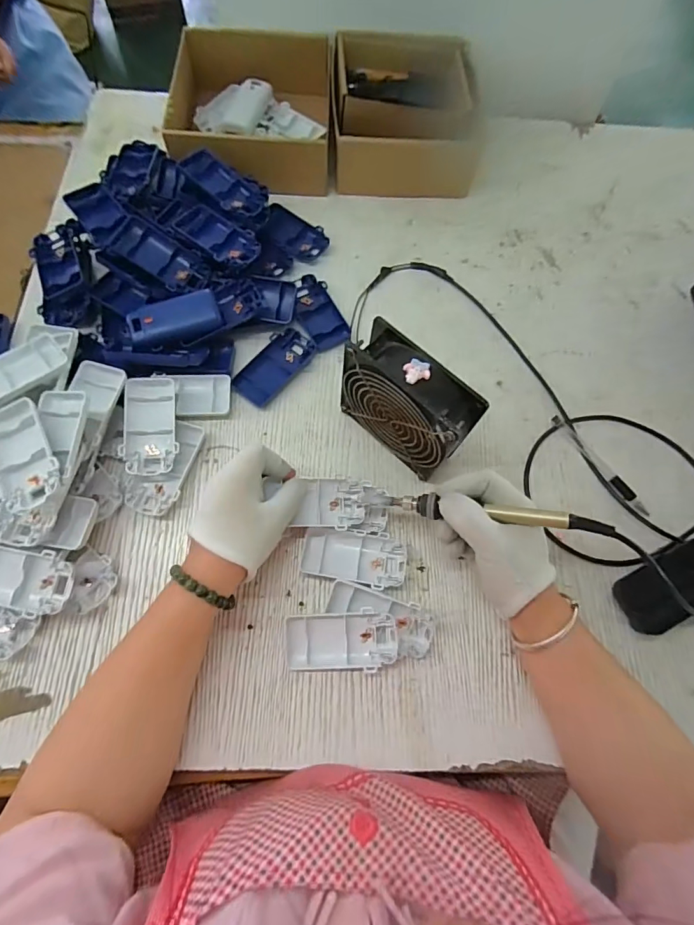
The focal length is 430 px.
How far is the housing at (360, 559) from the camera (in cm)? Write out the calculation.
Edge pixels: (302, 550), (406, 566)
Real span: about 9.7 cm
Span in pixels = sqrt((406 - 302)^2 + (566 - 550)^2) = 105 px
Distance from the camera = focal length * real span / span in pixels = 430 * 9.7 / 105 = 39.7 cm
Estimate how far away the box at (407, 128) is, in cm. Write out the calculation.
Edge pixels: (407, 34), (407, 197)
Real span: about 21.0 cm
Span in pixels = 197 - 34 = 163 px
Distance from the camera = focal length * real span / span in pixels = 430 * 21.0 / 163 = 55.4 cm
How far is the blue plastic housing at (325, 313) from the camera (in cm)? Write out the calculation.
Edge pixels: (300, 279), (338, 346)
Real span: about 8.7 cm
Span in pixels = sqrt((338 - 300)^2 + (346 - 279)^2) = 77 px
Distance from the camera = focal length * real span / span in pixels = 430 * 8.7 / 77 = 48.6 cm
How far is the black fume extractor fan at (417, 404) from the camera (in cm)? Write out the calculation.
Edge pixels: (345, 344), (461, 443)
Real span: about 13.8 cm
Span in pixels = sqrt((461 - 345)^2 + (443 - 344)^2) = 153 px
Distance from the camera = focal length * real span / span in pixels = 430 * 13.8 / 153 = 38.8 cm
